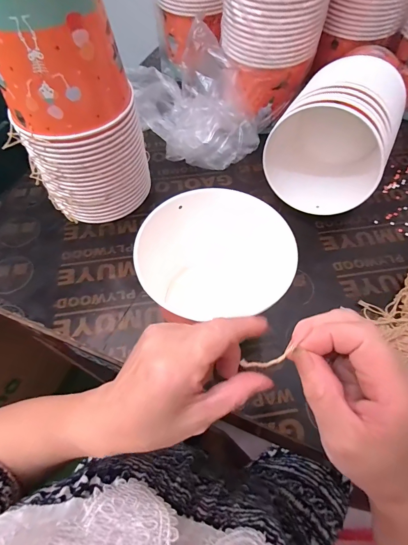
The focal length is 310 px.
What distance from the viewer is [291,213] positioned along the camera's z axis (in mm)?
525

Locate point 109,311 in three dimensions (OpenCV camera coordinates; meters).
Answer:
(-0.130, 0.054, 0.432)

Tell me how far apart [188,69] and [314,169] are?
30.5cm

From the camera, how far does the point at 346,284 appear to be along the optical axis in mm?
456

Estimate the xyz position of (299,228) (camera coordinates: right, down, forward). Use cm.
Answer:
(15.5, -7.1, 50.7)

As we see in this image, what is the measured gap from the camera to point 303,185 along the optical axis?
531 millimetres

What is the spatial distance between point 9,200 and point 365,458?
0.610 metres

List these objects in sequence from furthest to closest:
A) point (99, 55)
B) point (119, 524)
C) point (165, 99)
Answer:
1. point (165, 99)
2. point (99, 55)
3. point (119, 524)

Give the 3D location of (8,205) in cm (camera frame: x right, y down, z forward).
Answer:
(-33.5, -11.5, 53.8)

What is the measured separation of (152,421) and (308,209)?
424 millimetres

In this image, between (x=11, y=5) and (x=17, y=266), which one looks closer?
(x=11, y=5)

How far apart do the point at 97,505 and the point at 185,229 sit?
25.4 centimetres

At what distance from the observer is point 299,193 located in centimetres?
52.4

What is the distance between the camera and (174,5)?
0.619 metres

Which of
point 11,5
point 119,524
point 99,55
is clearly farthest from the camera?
point 99,55

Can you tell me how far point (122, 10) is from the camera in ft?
4.387

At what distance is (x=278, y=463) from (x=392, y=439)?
1.476ft

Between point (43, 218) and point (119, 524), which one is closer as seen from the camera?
point (119, 524)

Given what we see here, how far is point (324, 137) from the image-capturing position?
21.61 inches

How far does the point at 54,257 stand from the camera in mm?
475

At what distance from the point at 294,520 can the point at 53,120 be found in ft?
2.095

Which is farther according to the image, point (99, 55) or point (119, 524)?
point (99, 55)

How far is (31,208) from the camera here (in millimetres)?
531
